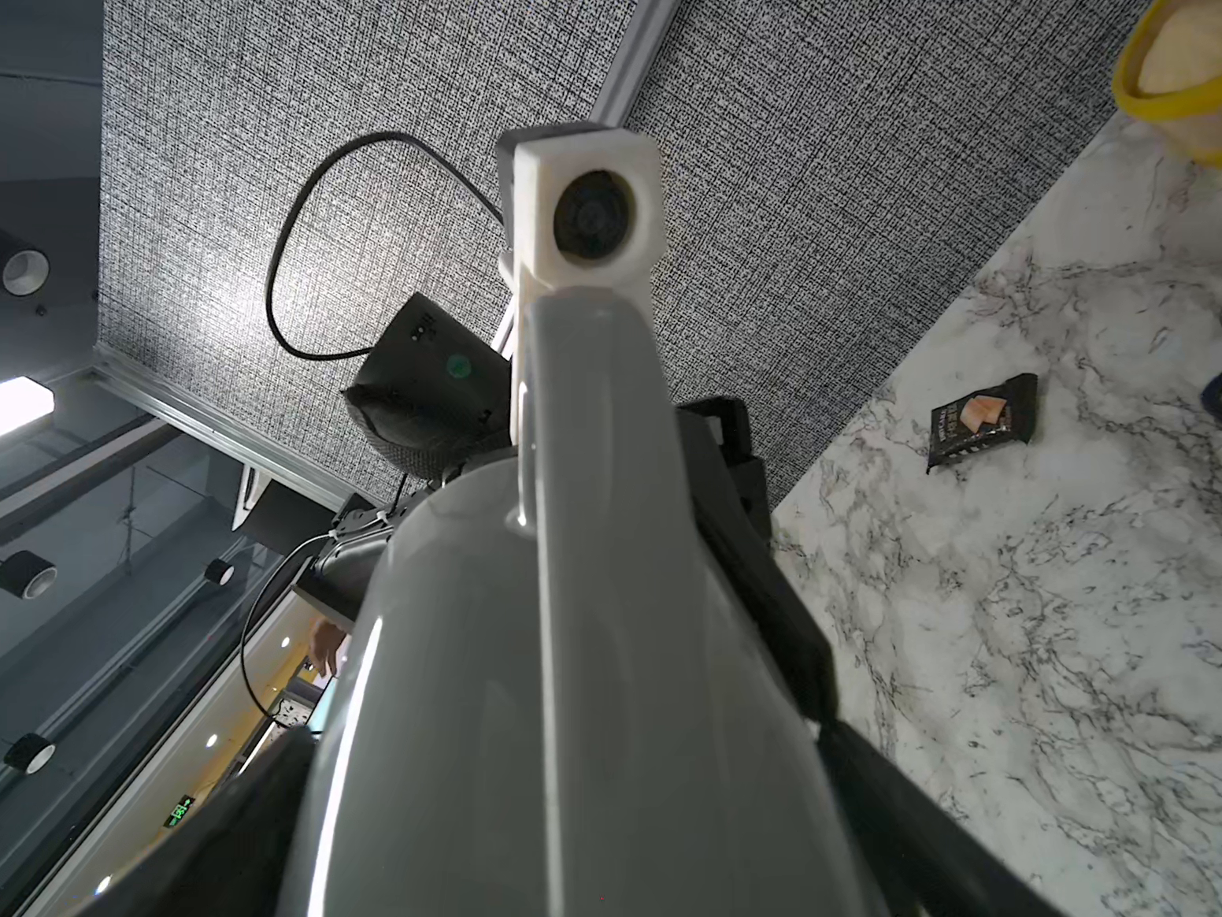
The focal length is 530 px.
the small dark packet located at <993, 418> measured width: 1.9 inches
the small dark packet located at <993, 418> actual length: 3.4 inches
